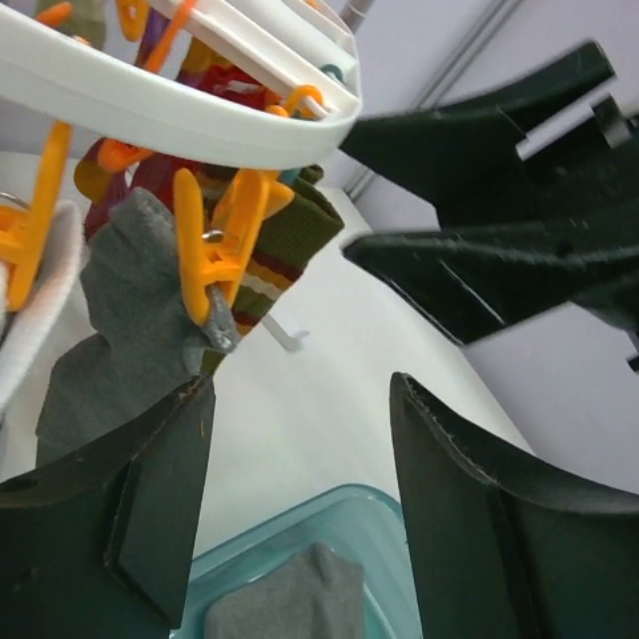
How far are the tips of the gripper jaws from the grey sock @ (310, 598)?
about 40.4 cm

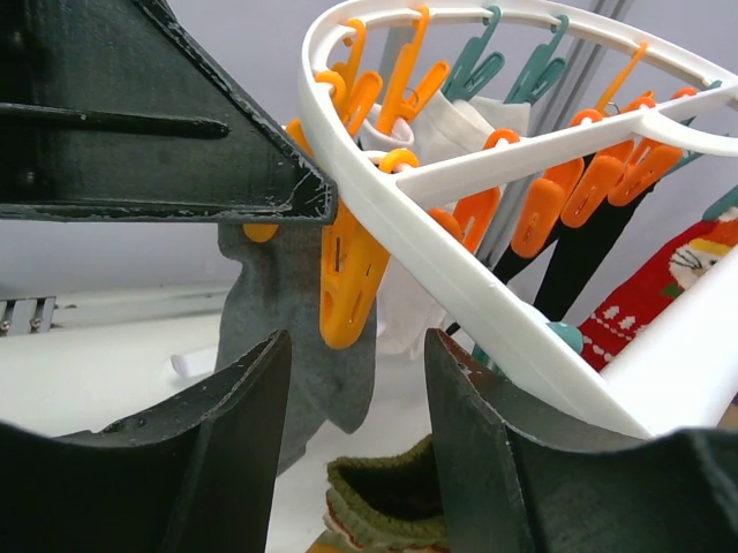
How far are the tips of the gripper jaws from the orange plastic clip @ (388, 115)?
about 13.4 cm

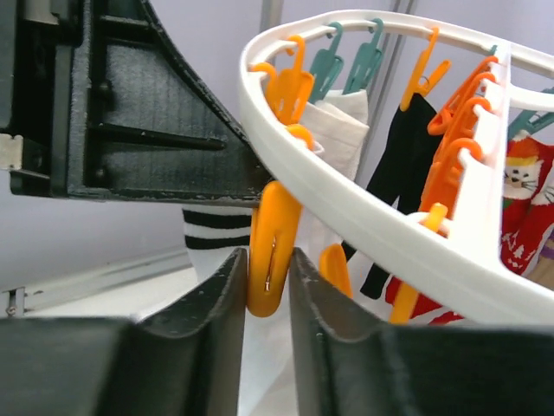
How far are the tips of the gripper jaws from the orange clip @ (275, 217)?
about 4.0 cm

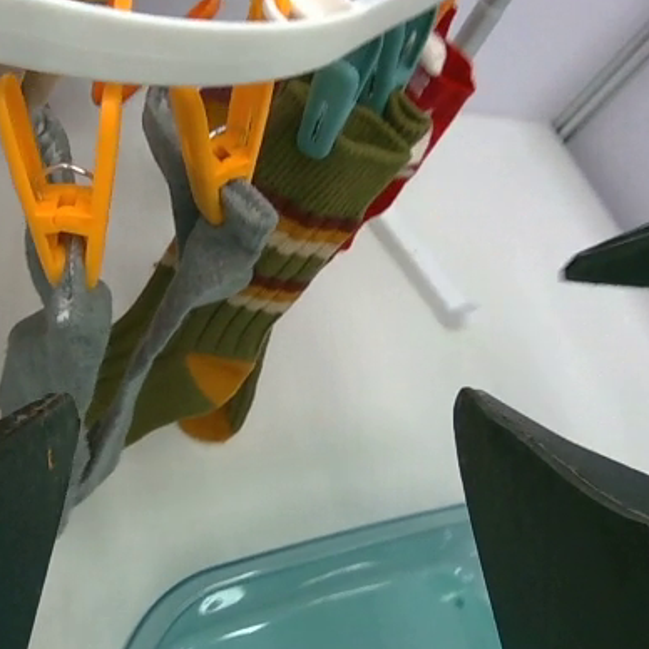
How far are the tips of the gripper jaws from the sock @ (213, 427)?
about 37.0 cm

